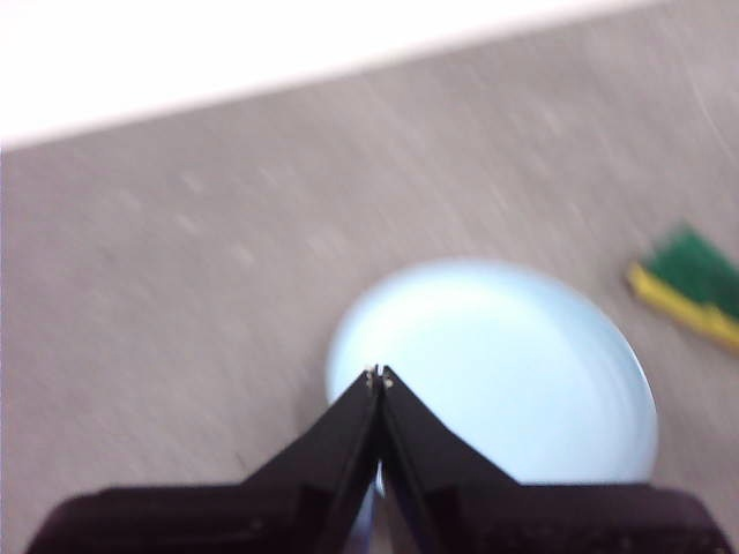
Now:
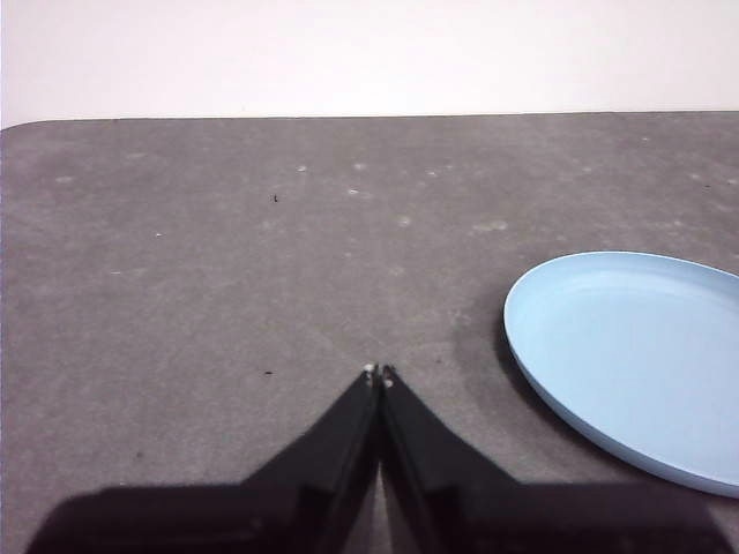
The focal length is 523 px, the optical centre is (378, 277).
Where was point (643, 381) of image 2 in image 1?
[458, 412]
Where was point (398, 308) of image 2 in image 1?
[239, 377]
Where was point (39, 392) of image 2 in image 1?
out of view
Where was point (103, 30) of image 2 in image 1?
out of view
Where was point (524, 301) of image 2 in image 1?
[352, 350]
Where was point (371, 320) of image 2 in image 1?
[212, 400]
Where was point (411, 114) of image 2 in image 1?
[242, 89]
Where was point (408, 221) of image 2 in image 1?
[245, 251]
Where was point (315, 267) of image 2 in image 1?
[151, 341]
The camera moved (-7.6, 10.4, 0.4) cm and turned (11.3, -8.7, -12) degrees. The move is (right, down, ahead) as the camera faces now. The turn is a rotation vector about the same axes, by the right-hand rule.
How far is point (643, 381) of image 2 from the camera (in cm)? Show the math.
Match in image 1: (458, 412)
Lens distortion: small
Corrected for the turn = (458, 412) rotated by (-11.3, 8.7, 12) degrees = (506, 560)
Parallax in y = 560 − 381 = 179 px
Pixels from centre = 560 − 277 = 283 px
Depth = (focal length × move down − pixels from centre × move ahead) ÷ parallax = (523 × 10.4 − 283 × 0.4) ÷ 179 = (5439.2 − 113.2) ÷ 179 = 5326 ÷ 179 = 29.8 cm
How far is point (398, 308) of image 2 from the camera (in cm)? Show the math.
Match in image 1: (239, 377)
Lens distortion: small
Corrected for the turn = (239, 377) rotated by (-11.3, 8.7, 12) degrees = (287, 460)
Parallax in y = 460 − 308 = 152 px
Pixels from centre = 460 − 277 = 183 px
Depth = (focal length × move down − pixels from centre × move ahead) ÷ parallax = (523 × 10.4 − 183 × 0.4) ÷ 152 = (5439.2 − 73.2) ÷ 152 = 5366 ÷ 152 = 35.3 cm
